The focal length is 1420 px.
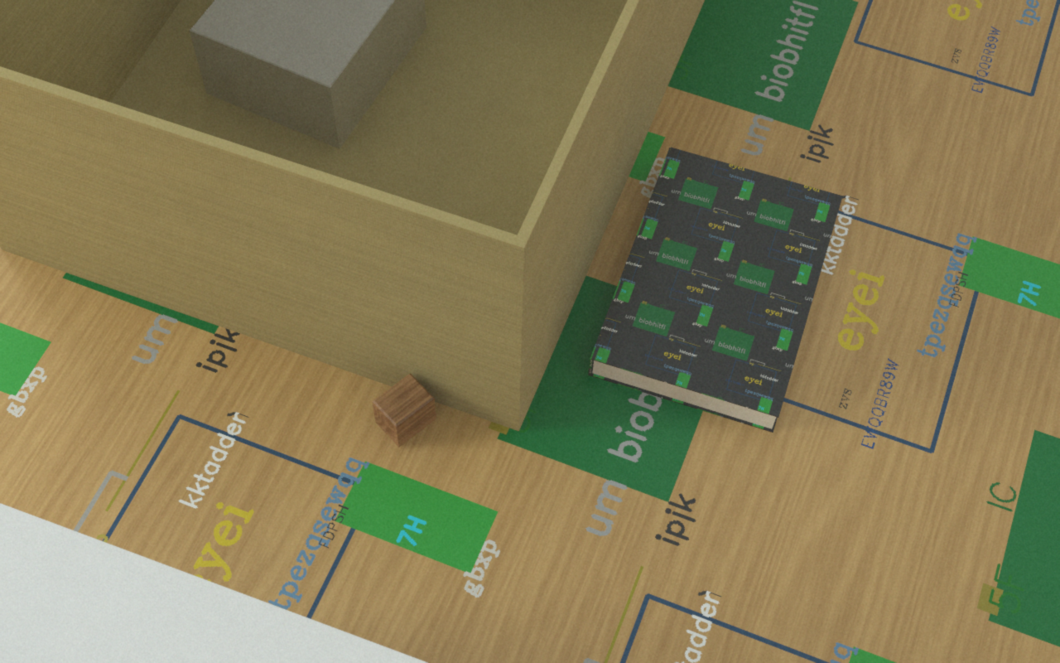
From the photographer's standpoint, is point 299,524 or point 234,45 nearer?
point 299,524

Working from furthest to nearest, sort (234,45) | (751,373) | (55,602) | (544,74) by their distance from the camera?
(544,74) > (234,45) > (751,373) > (55,602)

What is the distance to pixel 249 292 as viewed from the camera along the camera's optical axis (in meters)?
0.94

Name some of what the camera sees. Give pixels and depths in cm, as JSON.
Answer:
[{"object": "block", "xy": [404, 409], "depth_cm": 92.9}]

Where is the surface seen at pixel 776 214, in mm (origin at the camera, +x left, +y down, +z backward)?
(-178, -85, -1026)

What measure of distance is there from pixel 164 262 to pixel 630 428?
1.087 feet

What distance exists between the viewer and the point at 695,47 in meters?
1.14

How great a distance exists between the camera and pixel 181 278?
3.133 feet

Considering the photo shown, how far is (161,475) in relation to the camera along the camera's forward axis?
93.7 cm

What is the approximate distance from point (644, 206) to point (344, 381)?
261mm

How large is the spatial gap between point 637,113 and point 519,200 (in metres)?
0.11

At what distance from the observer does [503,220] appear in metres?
1.04

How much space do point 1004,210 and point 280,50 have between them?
54.8cm

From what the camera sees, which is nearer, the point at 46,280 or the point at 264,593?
the point at 264,593

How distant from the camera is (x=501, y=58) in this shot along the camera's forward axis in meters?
1.12

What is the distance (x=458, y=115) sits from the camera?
3.585 feet

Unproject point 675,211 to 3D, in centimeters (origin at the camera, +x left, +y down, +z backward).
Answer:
(-10.5, -8.6, -102.5)

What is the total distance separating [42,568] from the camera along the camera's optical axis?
63.0 centimetres
